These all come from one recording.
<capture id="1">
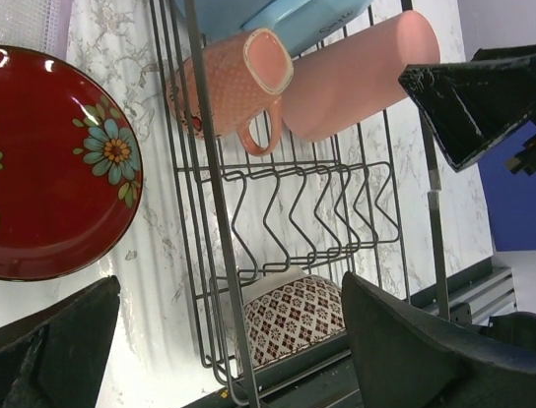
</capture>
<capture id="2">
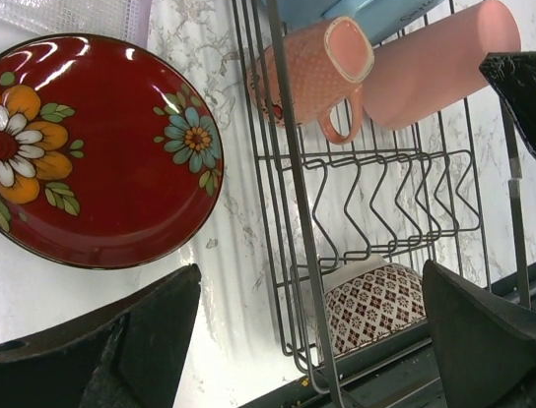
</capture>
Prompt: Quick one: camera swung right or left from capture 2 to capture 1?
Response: Right.

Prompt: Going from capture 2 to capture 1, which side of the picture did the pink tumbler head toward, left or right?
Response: Left.

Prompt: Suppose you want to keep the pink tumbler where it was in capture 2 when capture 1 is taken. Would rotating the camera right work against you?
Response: Yes.

